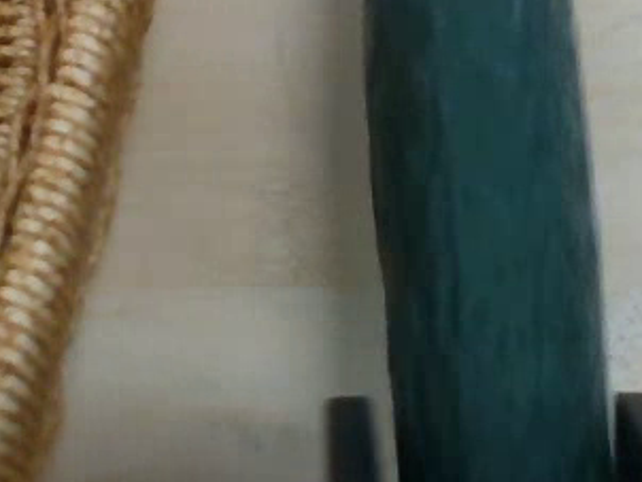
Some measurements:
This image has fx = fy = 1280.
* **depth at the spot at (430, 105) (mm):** 196
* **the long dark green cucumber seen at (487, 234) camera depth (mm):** 188
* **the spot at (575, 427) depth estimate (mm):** 181
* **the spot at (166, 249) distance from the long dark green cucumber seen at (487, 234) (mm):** 89
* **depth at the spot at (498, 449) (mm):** 178
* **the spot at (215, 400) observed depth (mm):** 244
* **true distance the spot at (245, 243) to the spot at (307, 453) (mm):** 45
